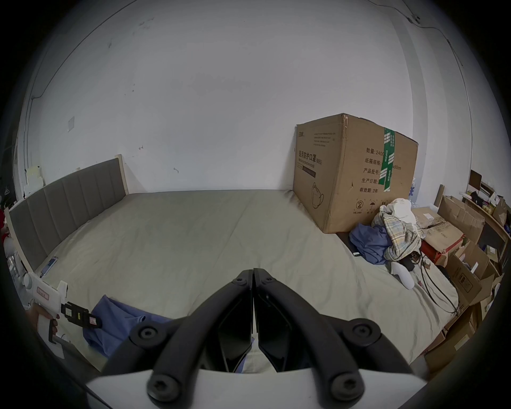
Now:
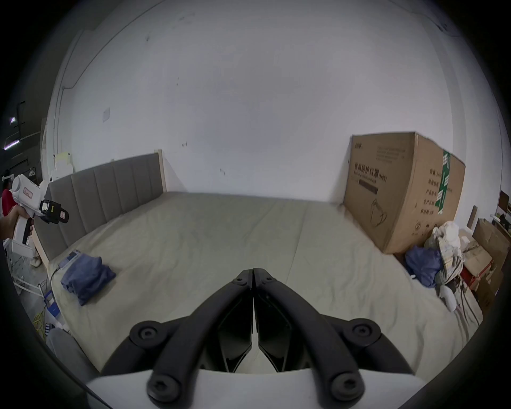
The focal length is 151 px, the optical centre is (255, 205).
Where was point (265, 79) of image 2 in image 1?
[211, 79]
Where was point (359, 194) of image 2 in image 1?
[303, 179]
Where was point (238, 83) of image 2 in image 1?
[186, 85]
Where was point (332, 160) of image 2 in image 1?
[278, 150]
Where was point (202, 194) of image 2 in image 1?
[160, 193]
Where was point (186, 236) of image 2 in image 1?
[141, 231]
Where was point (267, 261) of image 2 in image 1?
[204, 245]
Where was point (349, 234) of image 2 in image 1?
[290, 217]
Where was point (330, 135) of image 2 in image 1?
[275, 127]
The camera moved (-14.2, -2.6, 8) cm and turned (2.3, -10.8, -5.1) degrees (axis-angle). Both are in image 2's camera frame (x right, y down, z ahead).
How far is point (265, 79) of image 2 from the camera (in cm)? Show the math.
Same point in image 1: (211, 79)
Lens distortion: too large to triangulate
Depth ≈ 80.5 cm
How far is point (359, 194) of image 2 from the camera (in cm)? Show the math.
Same point in image 1: (303, 179)
Lens distortion: too large to triangulate
Depth ≈ 76.8 cm
